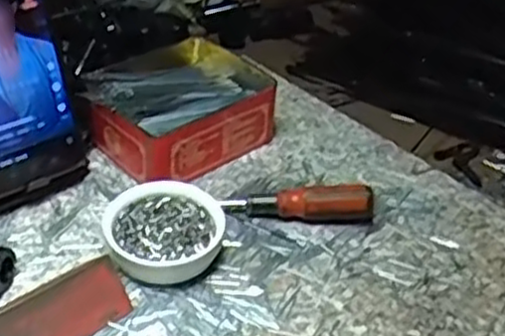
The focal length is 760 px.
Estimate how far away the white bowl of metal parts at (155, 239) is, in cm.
46.5
